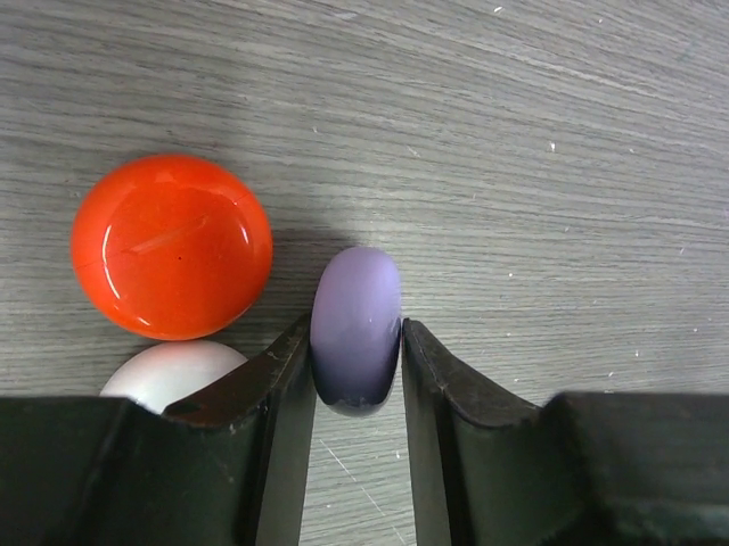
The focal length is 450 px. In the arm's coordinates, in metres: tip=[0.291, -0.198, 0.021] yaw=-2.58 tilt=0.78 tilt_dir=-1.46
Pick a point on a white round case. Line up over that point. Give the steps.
White round case: pixel (172, 369)
Spot straight below the gripper: (349, 318)
Error right in the image ≈ -0.057 m
Error up in the image ≈ -0.003 m
Image right, in the arm's axes = (cos(yaw), sin(yaw)) = (cos(-2.58), sin(-2.58)) = (-0.846, -0.533)
Image up, in the arm's axes = (-sin(yaw), cos(yaw)) = (0.533, -0.846)
Move = error right · image right + error up · image up = -0.057 · (-0.846, -0.533) + (-0.003) · (0.533, -0.846) = (0.047, 0.033) m
Goal = tip + move = (0.291, -0.198) + (0.047, 0.033) = (0.338, -0.165) m
Length of the move = √(0.047² + 0.033²) = 0.057 m
Lined up before the move (within 0.02 m)? 0.057 ≥ 0.02, so no
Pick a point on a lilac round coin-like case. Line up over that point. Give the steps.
Lilac round coin-like case: pixel (355, 298)
Spot straight below the gripper: (349, 318)
Error right in the image ≈ -0.013 m
Error up in the image ≈ 0.017 m
Image right, in the arm's axes = (cos(yaw), sin(yaw)) = (cos(-2.58), sin(-2.58)) = (-0.846, -0.533)
Image up, in the arm's axes = (-sin(yaw), cos(yaw)) = (0.533, -0.846)
Move = error right · image right + error up · image up = -0.013 · (-0.846, -0.533) + 0.017 · (0.533, -0.846) = (0.020, -0.007) m
Goal = tip + move = (0.291, -0.198) + (0.020, -0.007) = (0.311, -0.205) m
Length of the move = √(0.020² + (-0.007)²) = 0.021 m
Lined up before the move (within 0.02 m)? 0.021 ≥ 0.02, so no
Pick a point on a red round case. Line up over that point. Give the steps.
Red round case: pixel (172, 243)
Spot straight below the gripper: (349, 318)
Error right in the image ≈ -0.055 m
Error up in the image ≈ 0.031 m
Image right, in the arm's axes = (cos(yaw), sin(yaw)) = (cos(-2.58), sin(-2.58)) = (-0.846, -0.533)
Image up, in the arm's axes = (-sin(yaw), cos(yaw)) = (0.533, -0.846)
Move = error right · image right + error up · image up = -0.055 · (-0.846, -0.533) + 0.031 · (0.533, -0.846) = (0.063, 0.003) m
Goal = tip + move = (0.291, -0.198) + (0.063, 0.003) = (0.354, -0.195) m
Length of the move = √(0.063² + 0.003²) = 0.063 m
Lined up before the move (within 0.02 m)? 0.063 ≥ 0.02, so no
